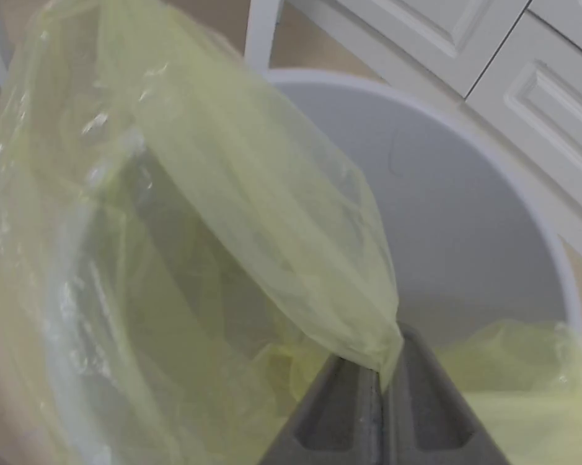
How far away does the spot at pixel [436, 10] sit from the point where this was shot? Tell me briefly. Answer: Depth: 38.2 cm.
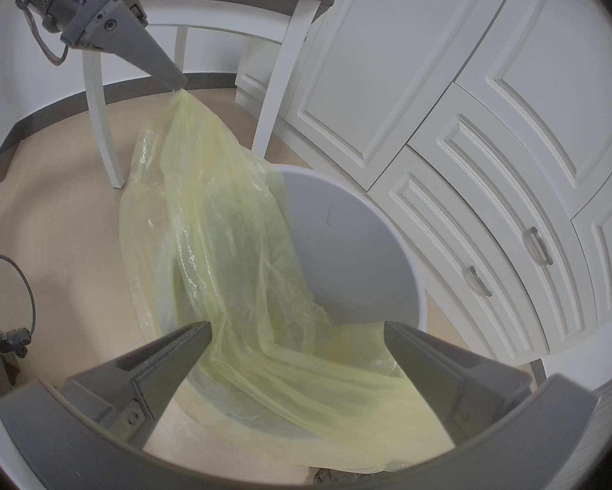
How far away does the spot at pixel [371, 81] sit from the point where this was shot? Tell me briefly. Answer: Depth: 36.1 cm.
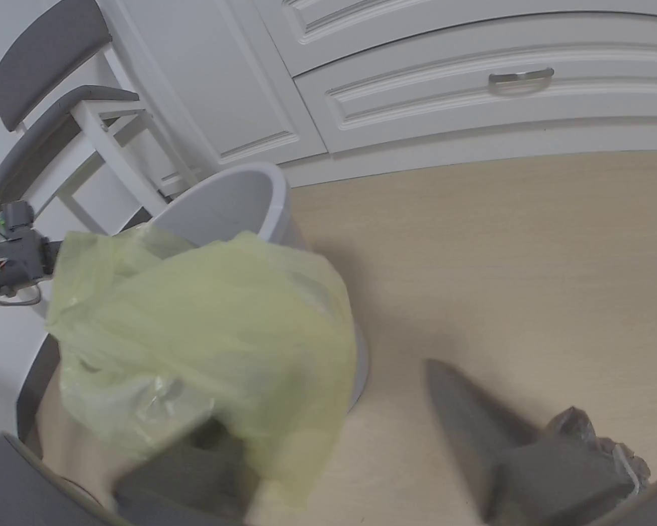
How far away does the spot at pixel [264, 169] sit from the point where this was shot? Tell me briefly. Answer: Depth: 20.3 cm.
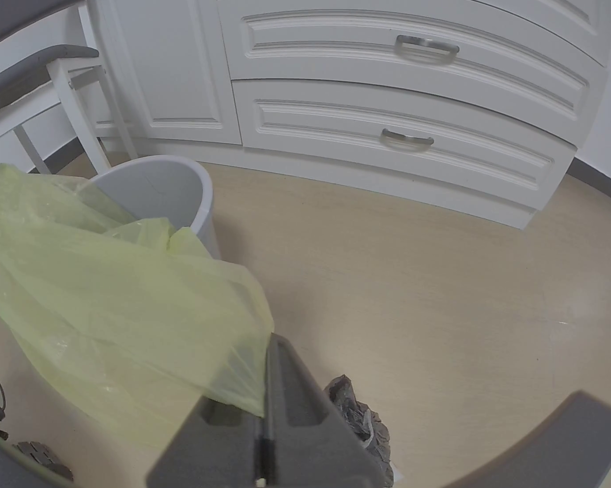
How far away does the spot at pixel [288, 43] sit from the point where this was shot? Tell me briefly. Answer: Depth: 34.4 cm.
